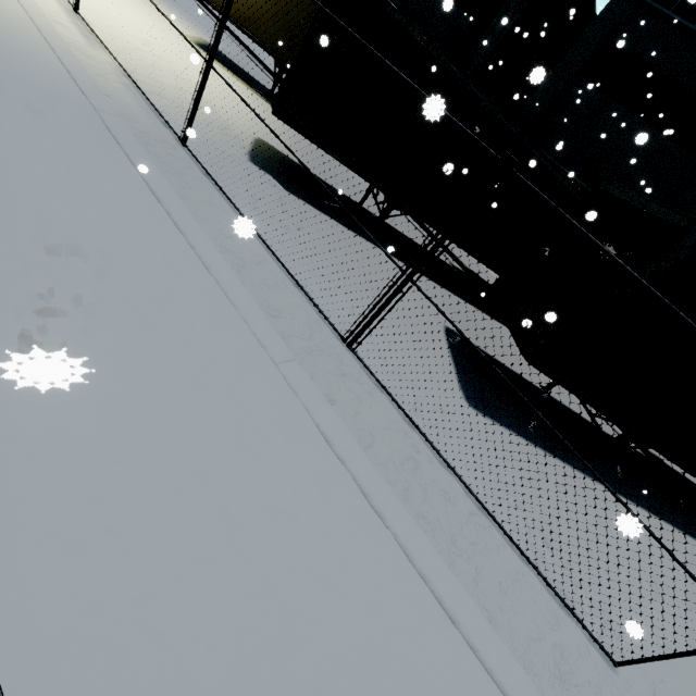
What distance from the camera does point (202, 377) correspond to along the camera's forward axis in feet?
10.6

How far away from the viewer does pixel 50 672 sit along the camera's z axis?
65.1 inches

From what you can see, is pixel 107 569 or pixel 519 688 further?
pixel 519 688

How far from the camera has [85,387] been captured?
2.58 m

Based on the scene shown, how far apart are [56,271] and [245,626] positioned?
323cm

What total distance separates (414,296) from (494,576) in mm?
6263

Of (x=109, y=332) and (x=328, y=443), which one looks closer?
(x=109, y=332)

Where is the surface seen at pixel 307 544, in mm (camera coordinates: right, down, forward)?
(-325, 1563, 2771)

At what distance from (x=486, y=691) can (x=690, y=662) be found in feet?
16.8

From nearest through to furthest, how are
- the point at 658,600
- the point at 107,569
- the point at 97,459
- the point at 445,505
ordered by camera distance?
the point at 107,569, the point at 97,459, the point at 445,505, the point at 658,600

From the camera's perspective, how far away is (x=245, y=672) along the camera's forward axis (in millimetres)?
2062

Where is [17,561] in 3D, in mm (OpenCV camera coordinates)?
(-1729, 1120, 1823)

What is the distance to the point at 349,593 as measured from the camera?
107 inches

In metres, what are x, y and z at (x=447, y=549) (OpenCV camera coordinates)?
(1.08, 2.19, 3.78)

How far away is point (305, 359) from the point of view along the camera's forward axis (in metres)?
4.48

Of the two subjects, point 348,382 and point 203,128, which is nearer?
point 348,382

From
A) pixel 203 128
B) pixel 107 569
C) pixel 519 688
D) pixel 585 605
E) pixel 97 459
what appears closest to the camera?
pixel 107 569

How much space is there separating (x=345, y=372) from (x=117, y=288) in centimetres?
277

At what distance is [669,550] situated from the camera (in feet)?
11.8

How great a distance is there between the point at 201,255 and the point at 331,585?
151 inches

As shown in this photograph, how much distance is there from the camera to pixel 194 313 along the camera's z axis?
369 cm

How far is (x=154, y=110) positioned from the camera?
6.84 m

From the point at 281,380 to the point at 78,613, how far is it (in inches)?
91.5
